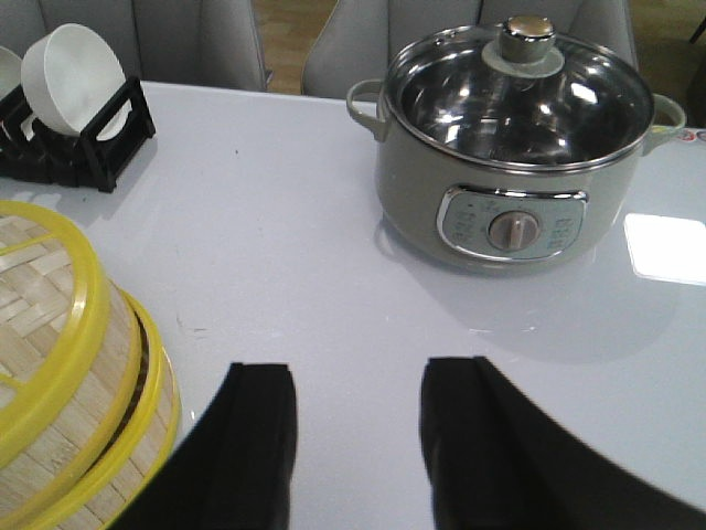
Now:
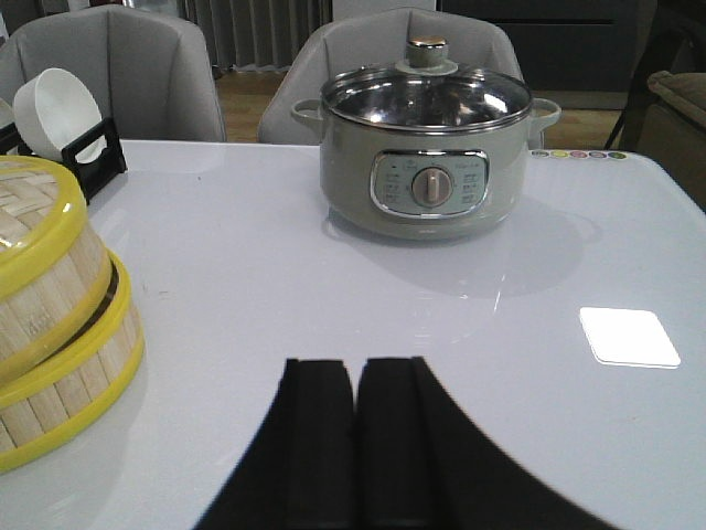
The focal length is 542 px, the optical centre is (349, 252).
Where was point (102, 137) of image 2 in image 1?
[126, 103]
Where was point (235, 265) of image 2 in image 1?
[277, 290]
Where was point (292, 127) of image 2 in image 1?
[343, 72]
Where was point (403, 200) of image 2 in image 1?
[476, 240]
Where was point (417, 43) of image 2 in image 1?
[514, 31]
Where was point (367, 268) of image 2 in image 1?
[426, 307]
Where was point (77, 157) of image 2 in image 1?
[98, 135]
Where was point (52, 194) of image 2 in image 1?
[66, 289]
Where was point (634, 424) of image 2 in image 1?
out of view
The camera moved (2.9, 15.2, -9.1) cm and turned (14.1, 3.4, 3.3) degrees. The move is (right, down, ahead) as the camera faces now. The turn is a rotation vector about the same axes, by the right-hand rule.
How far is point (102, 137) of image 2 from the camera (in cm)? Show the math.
Match in image 1: (126, 103)
Lens distortion: small
With the camera's turn undone = (126, 103) rotated by (-14.1, -3.4, -3.3) degrees = (91, 252)
Disparity in y = 252 − 137 = 115 px
Pixels from centre = 252 − 252 = 0 px
Depth = (focal length × move down − pixels from centre × move ahead) ÷ disparity = (542 × 15.2 − 0 × (-9.1)) ÷ 115 = (8238.4 − 0) ÷ 115 = 8238.4 ÷ 115 = 71.6 cm
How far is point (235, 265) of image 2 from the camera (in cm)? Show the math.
Match in image 1: (277, 290)
Lens distortion: small
With the camera's turn undone = (277, 290) rotated by (-14.1, -3.4, -3.3) degrees = (246, 436)
Disparity in y = 436 − 265 = 171 px
Pixels from centre = 436 − 252 = 184 px
Depth = (focal length × move down − pixels from centre × move ahead) ÷ disparity = (542 × 15.2 − 184 × (-9.1)) ÷ 171 = (8238.4 − (-1674.4)) ÷ 171 = 9912.8 ÷ 171 = 58.0 cm
